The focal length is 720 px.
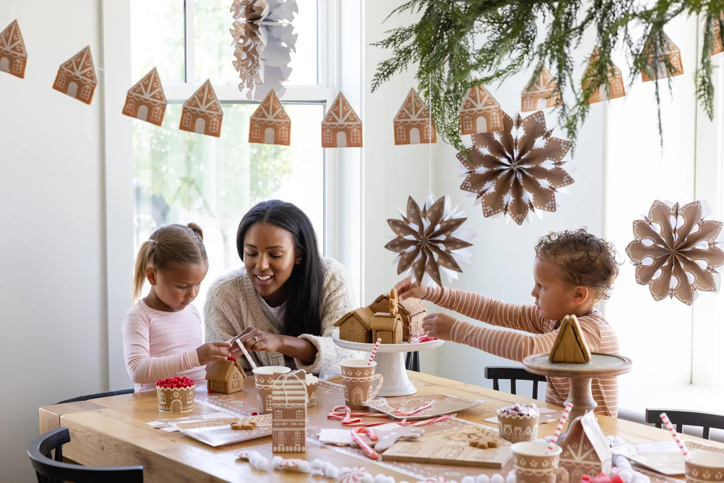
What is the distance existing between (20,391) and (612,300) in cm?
209

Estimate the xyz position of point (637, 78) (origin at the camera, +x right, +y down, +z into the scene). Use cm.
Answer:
(97, -58, 254)

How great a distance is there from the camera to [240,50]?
1.88 m

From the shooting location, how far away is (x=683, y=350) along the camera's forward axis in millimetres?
2803

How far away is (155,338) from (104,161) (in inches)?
28.1

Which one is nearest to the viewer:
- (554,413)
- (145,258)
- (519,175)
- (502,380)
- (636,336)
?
(519,175)

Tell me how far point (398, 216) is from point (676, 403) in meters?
1.34

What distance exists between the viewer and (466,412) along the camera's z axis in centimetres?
172

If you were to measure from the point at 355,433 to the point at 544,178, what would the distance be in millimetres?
652

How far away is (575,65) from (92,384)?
212 centimetres

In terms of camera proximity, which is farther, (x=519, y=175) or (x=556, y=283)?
(x=556, y=283)

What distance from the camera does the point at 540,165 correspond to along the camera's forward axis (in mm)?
1432

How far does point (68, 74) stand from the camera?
1.76m

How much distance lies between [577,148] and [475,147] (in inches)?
51.9

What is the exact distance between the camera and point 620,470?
1287mm

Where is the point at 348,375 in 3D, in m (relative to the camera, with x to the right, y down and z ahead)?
(-0.03, 0.32, 1.72)

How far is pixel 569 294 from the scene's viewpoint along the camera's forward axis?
1817mm

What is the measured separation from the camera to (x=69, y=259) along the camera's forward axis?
97.5 inches

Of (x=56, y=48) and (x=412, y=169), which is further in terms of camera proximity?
(x=412, y=169)

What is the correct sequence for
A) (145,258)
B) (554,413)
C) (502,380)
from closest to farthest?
1. (554,413)
2. (145,258)
3. (502,380)

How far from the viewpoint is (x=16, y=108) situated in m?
2.35

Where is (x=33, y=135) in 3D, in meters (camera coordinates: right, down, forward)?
(-1.09, -0.35, 2.38)

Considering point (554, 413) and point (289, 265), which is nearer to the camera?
point (554, 413)
